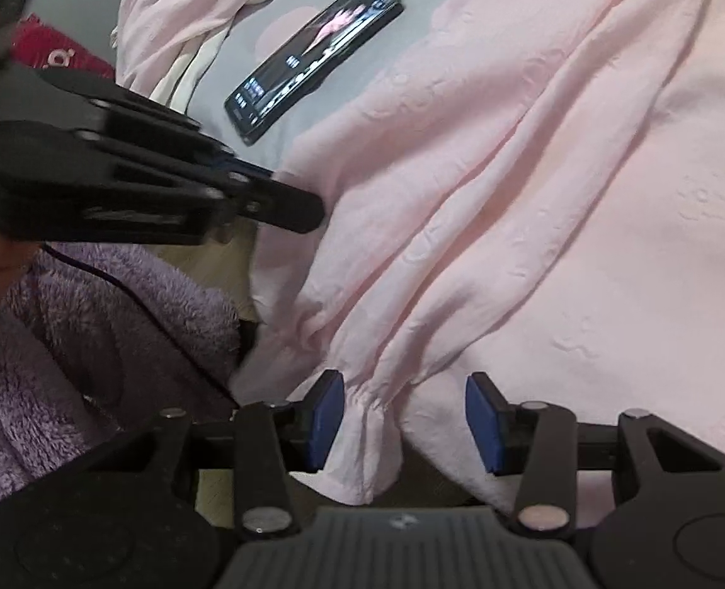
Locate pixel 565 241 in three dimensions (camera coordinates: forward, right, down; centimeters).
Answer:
(17.7, 8.2, -2.1)

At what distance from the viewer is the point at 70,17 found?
111.3 cm

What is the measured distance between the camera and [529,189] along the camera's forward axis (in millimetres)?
191

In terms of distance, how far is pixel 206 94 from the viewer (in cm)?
37.6

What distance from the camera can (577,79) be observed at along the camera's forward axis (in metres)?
0.19

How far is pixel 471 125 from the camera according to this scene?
0.21 metres

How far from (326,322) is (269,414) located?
124mm

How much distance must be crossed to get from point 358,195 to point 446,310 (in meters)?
0.08

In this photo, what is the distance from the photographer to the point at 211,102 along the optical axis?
36.3cm

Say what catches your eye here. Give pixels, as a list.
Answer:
- purple fleece sleeve [37, 382]

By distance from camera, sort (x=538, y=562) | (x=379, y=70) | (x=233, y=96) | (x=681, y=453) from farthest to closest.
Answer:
1. (x=233, y=96)
2. (x=379, y=70)
3. (x=681, y=453)
4. (x=538, y=562)

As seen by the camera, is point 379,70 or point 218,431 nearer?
point 218,431

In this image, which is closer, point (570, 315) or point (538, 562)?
point (538, 562)

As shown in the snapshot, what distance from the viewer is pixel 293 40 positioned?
323mm

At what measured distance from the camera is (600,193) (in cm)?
17.6

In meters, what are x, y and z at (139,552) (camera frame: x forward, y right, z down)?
(0.049, -0.029, 0.033)

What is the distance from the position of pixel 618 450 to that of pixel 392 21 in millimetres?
306

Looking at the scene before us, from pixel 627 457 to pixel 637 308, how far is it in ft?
0.34
